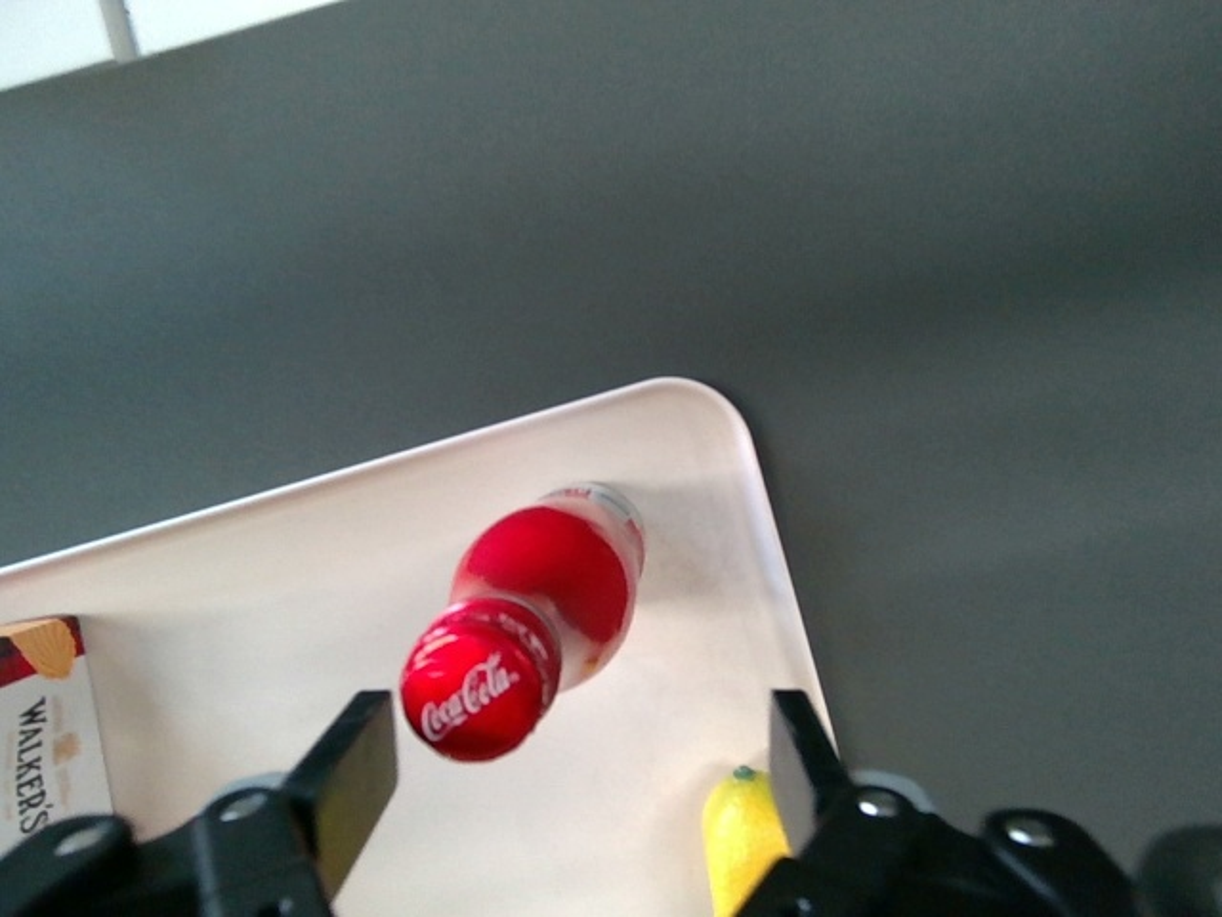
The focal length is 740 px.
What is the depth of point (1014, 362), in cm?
30.4
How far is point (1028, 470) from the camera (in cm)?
30.5
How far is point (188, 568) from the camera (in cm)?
31.8
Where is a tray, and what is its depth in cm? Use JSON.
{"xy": [239, 619], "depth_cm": 31.8}
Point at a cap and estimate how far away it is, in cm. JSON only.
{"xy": [482, 673], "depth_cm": 14.5}
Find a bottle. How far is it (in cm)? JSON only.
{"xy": [537, 616], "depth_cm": 16.1}
